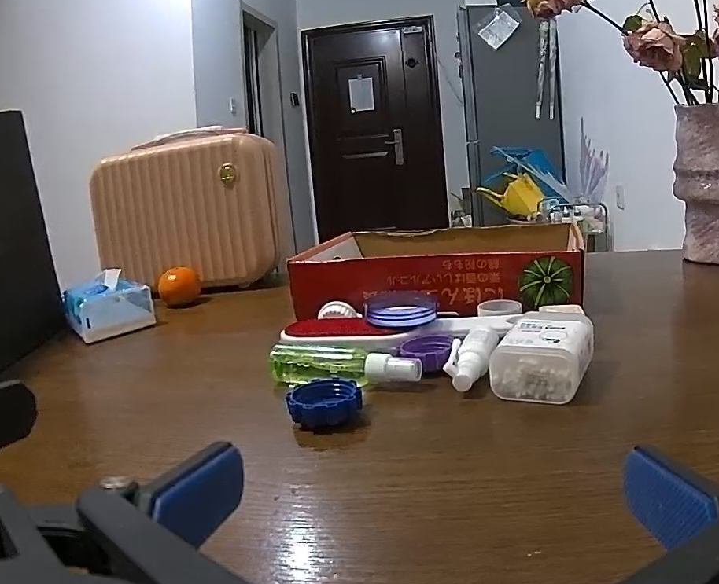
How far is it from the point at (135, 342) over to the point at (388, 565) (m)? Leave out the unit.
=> 0.519
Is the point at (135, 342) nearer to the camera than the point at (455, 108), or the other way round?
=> point at (135, 342)
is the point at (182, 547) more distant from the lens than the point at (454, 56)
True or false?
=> False.
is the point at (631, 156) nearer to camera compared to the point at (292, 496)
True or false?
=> False.
